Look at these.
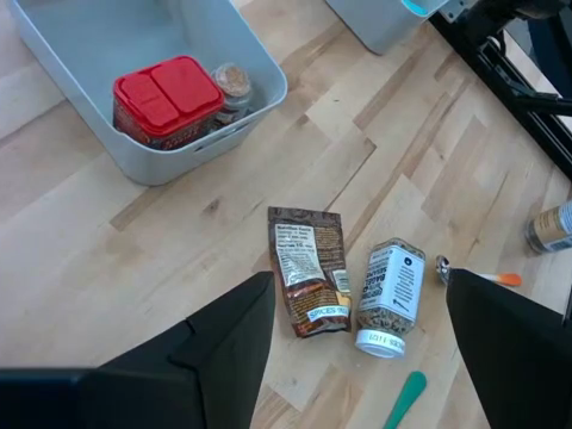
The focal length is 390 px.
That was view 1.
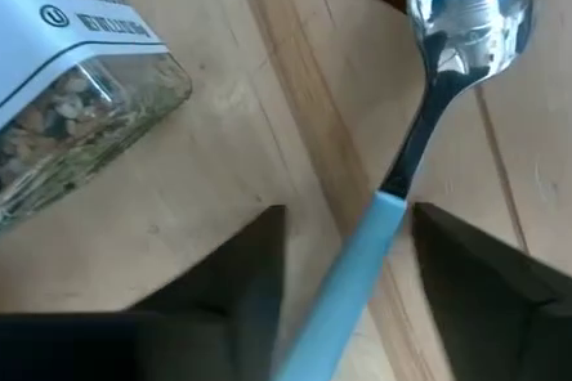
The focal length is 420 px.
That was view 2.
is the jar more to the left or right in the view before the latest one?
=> right
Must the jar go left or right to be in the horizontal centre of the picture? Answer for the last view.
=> right
